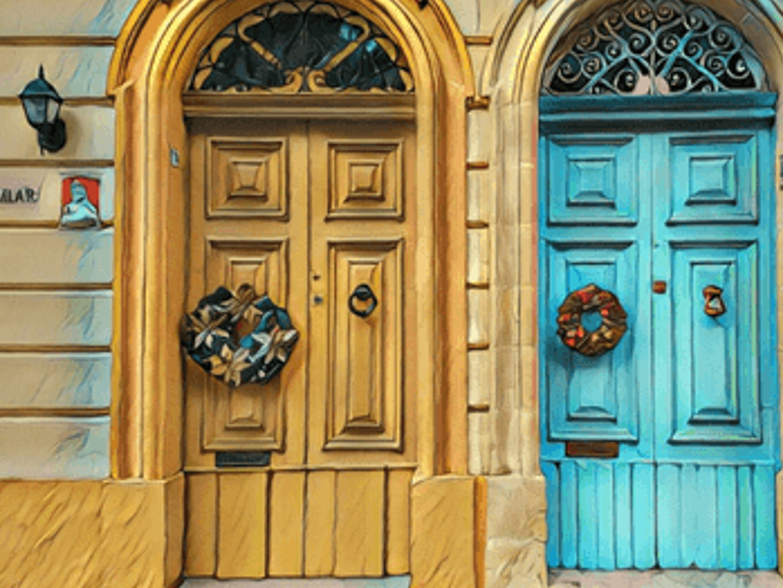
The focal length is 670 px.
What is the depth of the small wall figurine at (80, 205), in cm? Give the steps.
Edge pixels: (80, 175), (80, 228)
True size: about 32.7 cm
Size in the image = 228 - 175 = 53 px
Depth = focal length * true size / size in the image = 670 * 32.7 / 53 = 413.4 cm
